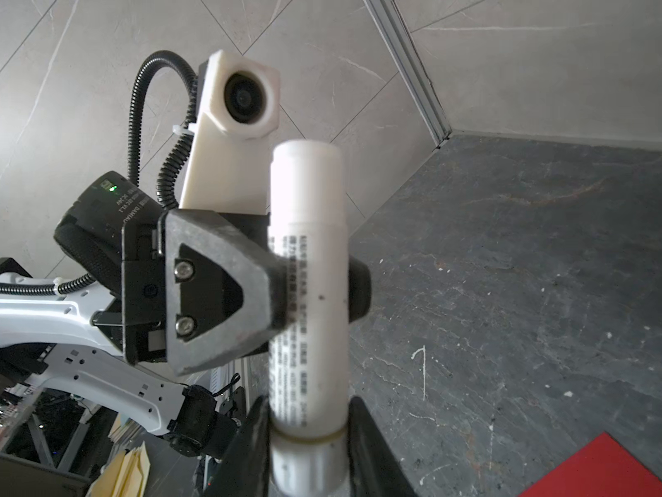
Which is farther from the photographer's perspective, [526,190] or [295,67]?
[295,67]

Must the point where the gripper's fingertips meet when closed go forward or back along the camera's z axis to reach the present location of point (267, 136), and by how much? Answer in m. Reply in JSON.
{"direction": "forward", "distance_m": 0.053}

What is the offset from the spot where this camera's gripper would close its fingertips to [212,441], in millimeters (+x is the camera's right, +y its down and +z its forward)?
(-198, 263, 373)

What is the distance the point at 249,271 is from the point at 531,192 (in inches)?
20.27

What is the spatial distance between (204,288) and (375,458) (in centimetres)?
8.5

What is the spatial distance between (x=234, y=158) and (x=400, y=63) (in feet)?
2.22

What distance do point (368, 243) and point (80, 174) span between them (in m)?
0.64

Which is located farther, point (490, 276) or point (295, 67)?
point (295, 67)

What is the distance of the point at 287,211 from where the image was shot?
7.5 cm

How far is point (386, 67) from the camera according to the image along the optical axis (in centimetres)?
67.4

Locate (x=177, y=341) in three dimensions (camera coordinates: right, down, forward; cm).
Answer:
(-6.3, 3.5, 10.8)

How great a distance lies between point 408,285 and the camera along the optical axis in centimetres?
49.5

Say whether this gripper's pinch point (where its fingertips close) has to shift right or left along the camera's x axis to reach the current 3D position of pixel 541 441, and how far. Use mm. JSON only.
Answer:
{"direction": "right", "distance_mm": 206}

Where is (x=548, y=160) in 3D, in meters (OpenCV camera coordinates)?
(0.346, -0.131, 0.475)

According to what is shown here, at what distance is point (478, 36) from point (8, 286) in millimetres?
748

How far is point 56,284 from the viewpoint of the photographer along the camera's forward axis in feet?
0.88

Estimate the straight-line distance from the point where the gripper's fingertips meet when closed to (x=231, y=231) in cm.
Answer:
6.2

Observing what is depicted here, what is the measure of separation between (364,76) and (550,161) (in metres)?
0.42

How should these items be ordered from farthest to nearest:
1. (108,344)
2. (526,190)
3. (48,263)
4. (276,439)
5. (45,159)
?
1. (48,263)
2. (45,159)
3. (526,190)
4. (108,344)
5. (276,439)

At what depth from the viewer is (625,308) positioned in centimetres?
30.5

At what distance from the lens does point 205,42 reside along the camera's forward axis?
54.4 cm

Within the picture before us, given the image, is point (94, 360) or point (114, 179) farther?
point (94, 360)

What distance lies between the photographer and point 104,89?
51.7 centimetres

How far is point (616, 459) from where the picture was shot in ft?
0.81

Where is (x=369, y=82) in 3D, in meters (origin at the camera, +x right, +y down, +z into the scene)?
(0.088, -0.372, 0.673)

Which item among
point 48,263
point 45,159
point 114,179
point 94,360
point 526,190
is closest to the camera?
point 114,179

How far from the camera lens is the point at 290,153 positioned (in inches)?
2.96
